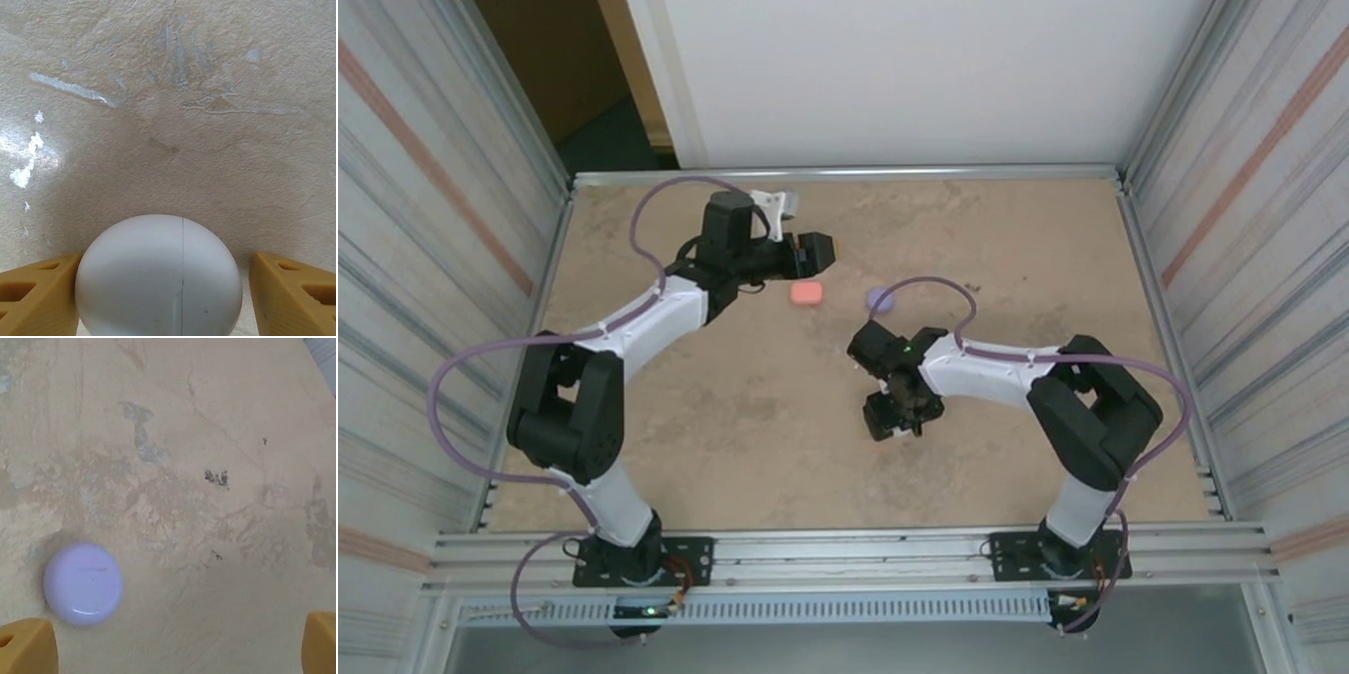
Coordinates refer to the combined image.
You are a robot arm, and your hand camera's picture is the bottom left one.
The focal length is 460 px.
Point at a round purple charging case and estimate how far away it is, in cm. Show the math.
Position in the image: (83, 584)
Opposite edges: (83, 543), (83, 625)
Size in pixels = 625 − 543 = 82 px
Actual size ≈ 4.8 cm
Distance from the camera = focal length × actual size / size in pixels = 460 × 4.8 / 82 = 26.9 cm
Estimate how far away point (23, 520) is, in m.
0.28
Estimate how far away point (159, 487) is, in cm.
36.9
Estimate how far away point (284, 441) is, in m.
0.52
